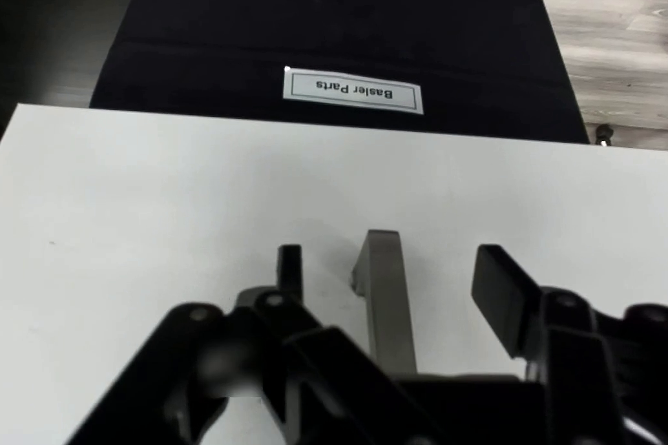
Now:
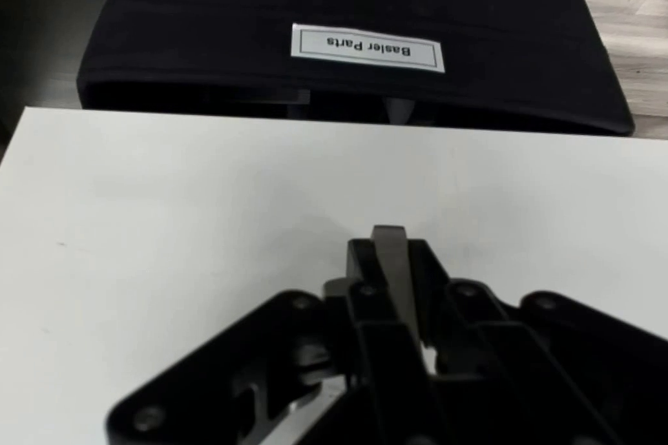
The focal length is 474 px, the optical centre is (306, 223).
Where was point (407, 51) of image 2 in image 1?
[389, 94]
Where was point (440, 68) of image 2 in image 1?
[419, 110]
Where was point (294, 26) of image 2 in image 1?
[287, 69]
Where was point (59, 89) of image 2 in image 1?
[61, 101]
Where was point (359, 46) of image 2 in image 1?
[345, 89]
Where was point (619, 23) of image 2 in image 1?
[611, 38]
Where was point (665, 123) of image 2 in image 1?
[656, 135]
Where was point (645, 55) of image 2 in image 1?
[635, 69]
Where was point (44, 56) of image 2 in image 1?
[48, 70]
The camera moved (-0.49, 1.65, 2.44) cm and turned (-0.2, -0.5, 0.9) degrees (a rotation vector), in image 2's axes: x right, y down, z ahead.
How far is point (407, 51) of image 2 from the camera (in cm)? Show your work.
Same point in image 1: (389, 94)
Lens distortion: small
With the camera's turn undone = (389, 94) rotated by (0.2, 0.5, -0.9) degrees = (391, 91)
Parallax in y = 91 − 51 = 40 px
Pixels from centre = 91 − 223 = -132 px
Depth = (focal length × move down − pixels from centre × move ahead) / parallax = (474 × 1.65 − (-132) × 2.44) / 40 = (782.1 − (-322.08)) / 40 = 1104.18 / 40 = 27.6 cm
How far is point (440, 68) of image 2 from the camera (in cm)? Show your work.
Same point in image 1: (419, 110)
Lens distortion: small
With the camera's turn undone = (419, 110) rotated by (0.2, 0.5, -0.9) degrees = (422, 106)
Parallax in y = 106 − 68 = 38 px
Pixels from centre = 106 − 223 = -117 px
Depth = (focal length × move down − pixels from centre × move ahead) / parallax = (474 × 1.65 − (-117) × 2.44) / 38 = (782.1 − (-285.48)) / 38 = 1067.58 / 38 = 28.1 cm
